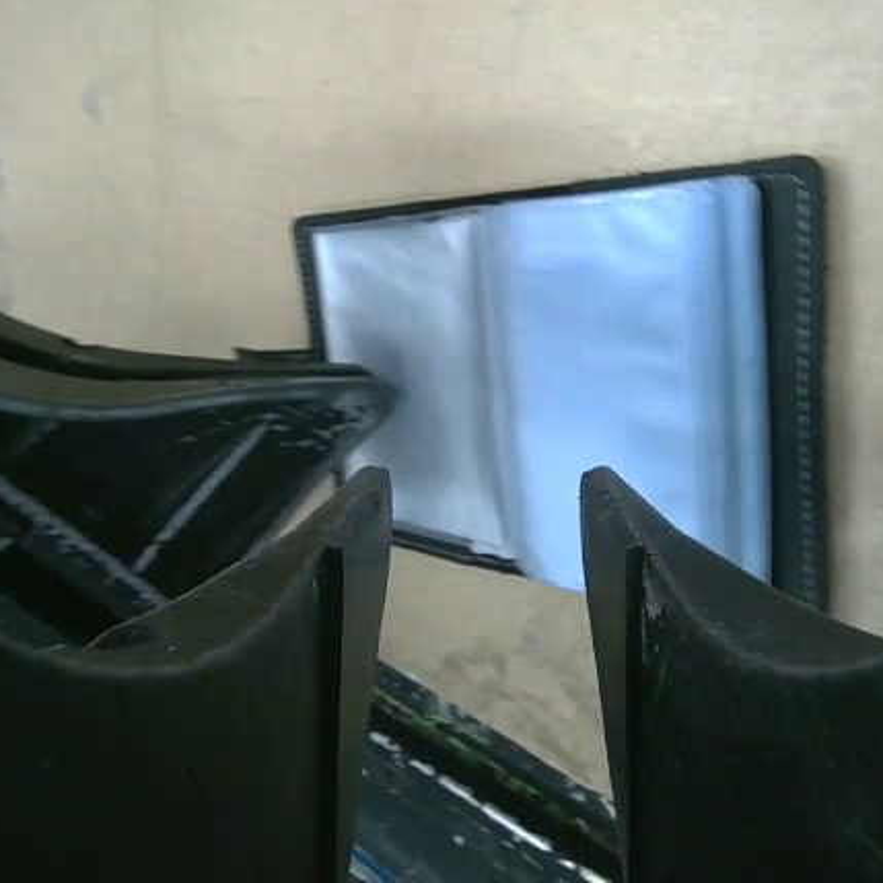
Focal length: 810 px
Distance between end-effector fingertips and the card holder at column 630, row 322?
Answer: 5.2 centimetres
